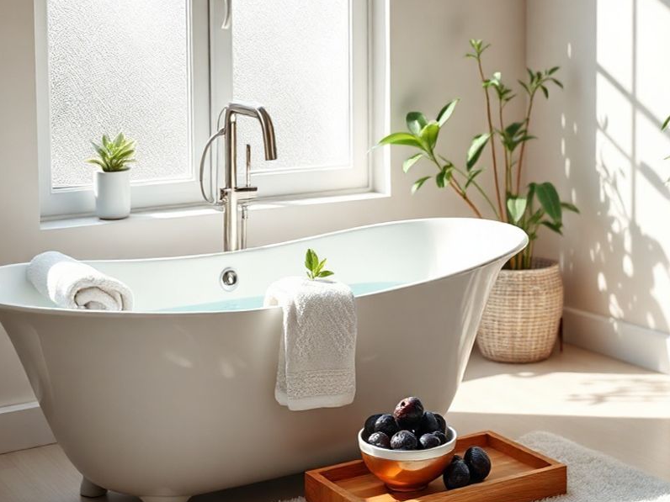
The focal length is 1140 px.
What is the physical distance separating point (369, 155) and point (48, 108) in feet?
4.17

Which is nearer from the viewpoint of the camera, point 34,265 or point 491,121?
point 34,265

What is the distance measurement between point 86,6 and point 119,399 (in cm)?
153

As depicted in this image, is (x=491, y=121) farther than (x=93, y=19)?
Yes

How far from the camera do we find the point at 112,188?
3.63 m

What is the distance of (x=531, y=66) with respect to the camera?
4.55 meters

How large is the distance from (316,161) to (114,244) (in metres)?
0.93

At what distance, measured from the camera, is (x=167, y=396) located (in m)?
2.68

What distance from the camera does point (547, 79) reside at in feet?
14.2

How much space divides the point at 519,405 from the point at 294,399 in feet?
4.29

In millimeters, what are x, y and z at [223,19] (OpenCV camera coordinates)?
(-376, -781, 3866)

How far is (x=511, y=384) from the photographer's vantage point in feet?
13.2

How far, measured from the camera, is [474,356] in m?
4.42

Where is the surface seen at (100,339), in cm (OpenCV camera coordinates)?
(-53, 20, 262)

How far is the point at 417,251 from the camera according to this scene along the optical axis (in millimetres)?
3787

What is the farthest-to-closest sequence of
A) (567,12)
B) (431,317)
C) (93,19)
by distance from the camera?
(567,12)
(93,19)
(431,317)

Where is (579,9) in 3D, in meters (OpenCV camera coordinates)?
(0.93, -0.92, 4.30)

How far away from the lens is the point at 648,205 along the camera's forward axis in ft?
13.5

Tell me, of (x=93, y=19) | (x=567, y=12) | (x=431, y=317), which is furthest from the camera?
(x=567, y=12)

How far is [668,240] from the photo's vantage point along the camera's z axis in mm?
4049

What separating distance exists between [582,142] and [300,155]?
1.10 m

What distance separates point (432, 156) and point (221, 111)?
0.77 metres

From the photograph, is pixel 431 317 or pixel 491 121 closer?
pixel 431 317
